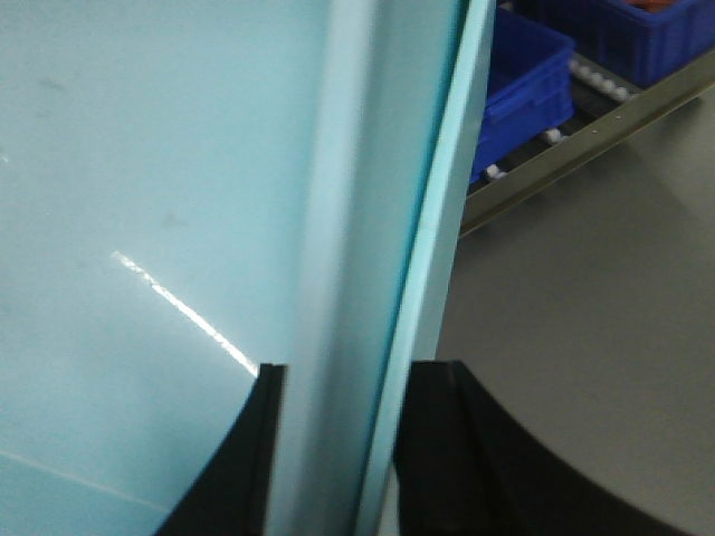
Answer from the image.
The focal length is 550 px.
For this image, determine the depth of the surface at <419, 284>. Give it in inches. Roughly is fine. Roughly 4 inches.
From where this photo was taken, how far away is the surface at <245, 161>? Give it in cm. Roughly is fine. The camera is 19 centimeters from the surface at <245, 161>.
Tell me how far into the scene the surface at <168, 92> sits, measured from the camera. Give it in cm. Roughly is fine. 19 centimeters or so.
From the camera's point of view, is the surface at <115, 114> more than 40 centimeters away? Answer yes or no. No.
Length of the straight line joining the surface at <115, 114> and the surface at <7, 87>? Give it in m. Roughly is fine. Roughly 0.04 meters in a straight line.
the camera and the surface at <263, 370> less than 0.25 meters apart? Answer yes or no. Yes.
